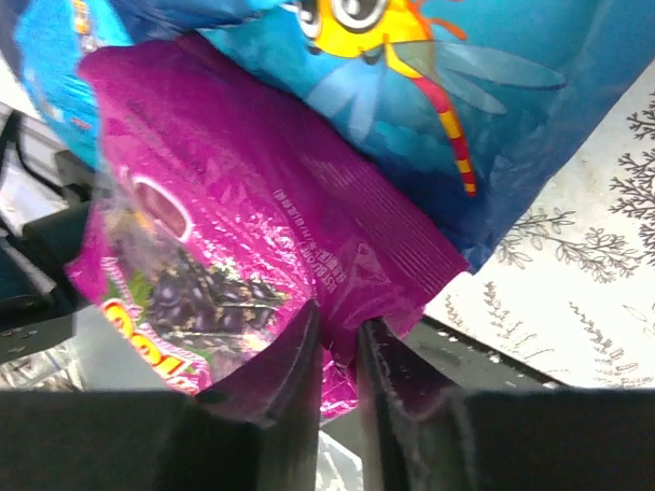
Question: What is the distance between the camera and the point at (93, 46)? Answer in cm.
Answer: 20.0

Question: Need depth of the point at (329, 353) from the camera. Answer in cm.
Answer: 12.7

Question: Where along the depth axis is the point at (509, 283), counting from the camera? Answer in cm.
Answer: 16.5

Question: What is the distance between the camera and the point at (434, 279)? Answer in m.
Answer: 0.133

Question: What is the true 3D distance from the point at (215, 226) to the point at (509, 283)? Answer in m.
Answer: 0.103

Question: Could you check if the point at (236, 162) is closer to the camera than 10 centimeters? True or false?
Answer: false

